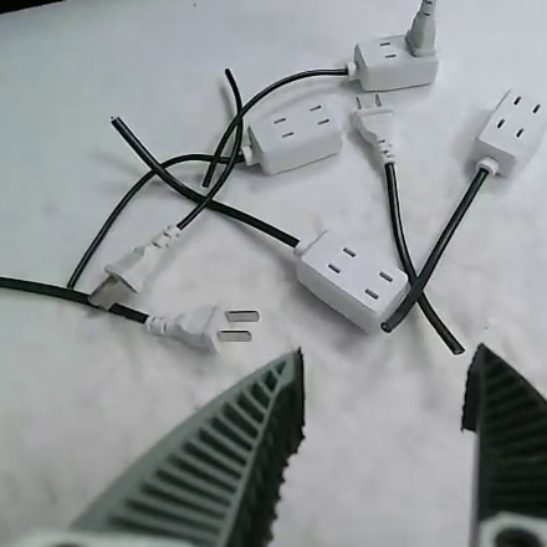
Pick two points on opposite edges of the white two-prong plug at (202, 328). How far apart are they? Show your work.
Physical size ~ 1.7 cm
Edge pixels: (202, 307), (202, 348)
Apparent size = 348 - 307 = 41 px
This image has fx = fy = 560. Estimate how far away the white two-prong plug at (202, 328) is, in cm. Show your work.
Depth = focal length * physical size / apparent size = 560 * 1.7 / 41 = 23.2 cm
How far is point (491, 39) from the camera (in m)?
0.310
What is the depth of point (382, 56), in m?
0.296
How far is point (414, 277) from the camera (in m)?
0.249
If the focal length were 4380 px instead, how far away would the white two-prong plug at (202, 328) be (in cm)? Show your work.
Depth = focal length * physical size / apparent size = 4380 * 1.7 / 41 = 181.6 cm
